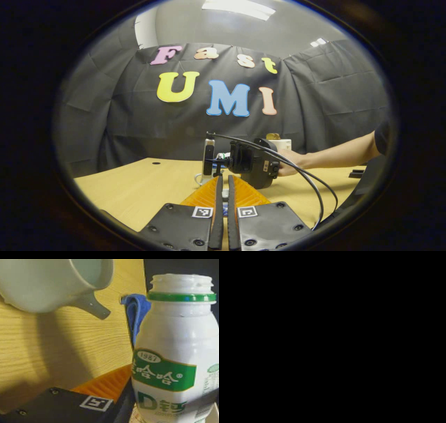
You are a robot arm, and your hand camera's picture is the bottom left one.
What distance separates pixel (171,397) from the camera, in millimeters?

roughly 89 millimeters

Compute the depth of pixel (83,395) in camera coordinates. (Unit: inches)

roughly 3.7 inches

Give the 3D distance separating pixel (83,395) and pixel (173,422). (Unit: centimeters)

roughly 6.8 centimeters

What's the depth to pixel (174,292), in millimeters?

roughly 77 millimeters

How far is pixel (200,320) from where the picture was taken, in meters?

roughly 0.076 meters

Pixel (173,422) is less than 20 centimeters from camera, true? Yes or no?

yes

